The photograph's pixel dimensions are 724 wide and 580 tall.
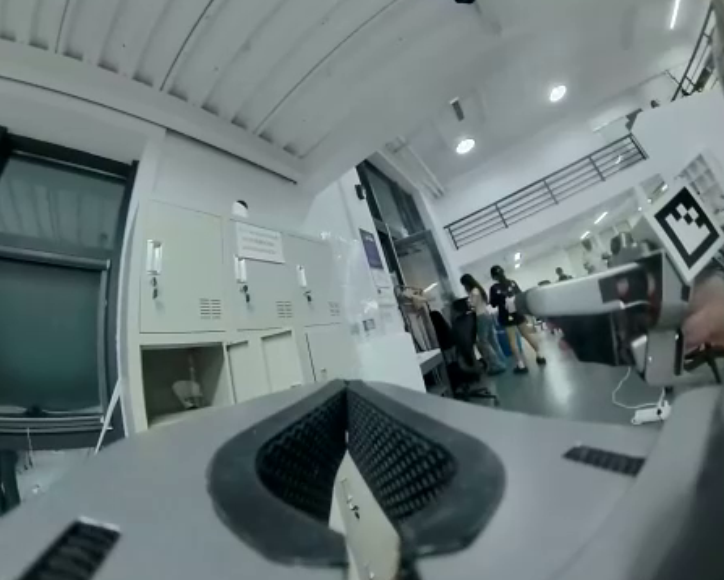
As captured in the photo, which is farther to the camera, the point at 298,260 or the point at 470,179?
the point at 470,179

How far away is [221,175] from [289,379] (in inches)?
55.67

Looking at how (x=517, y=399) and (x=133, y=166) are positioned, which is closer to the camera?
(x=133, y=166)

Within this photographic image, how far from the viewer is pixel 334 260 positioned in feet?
4.288

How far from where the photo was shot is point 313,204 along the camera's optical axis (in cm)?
206.7

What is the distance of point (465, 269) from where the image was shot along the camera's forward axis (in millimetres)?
6556

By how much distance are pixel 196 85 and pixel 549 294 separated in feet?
6.160

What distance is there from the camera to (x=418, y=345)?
8.948 ft

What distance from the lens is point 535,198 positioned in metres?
5.367

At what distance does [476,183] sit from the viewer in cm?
608.3

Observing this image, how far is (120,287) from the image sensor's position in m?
0.886

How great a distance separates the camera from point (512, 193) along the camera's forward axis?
5617mm

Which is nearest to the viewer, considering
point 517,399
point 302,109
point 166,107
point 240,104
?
point 166,107

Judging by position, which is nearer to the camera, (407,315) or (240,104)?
(240,104)

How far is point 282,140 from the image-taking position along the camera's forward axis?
167.7 cm

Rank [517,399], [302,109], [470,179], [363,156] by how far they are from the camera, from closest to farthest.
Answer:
[302,109] < [363,156] < [517,399] < [470,179]

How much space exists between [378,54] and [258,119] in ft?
3.118

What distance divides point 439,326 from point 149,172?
324.0 centimetres

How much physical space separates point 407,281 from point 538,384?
2.254 m

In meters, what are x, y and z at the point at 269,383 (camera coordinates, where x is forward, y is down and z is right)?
(0.630, 0.261, -0.248)

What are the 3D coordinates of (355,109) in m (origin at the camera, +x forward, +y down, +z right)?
(1.596, -1.388, -0.024)

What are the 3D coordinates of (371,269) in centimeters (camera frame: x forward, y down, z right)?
(251.0, -20.7, 10.2)

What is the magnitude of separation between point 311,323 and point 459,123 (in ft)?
18.156
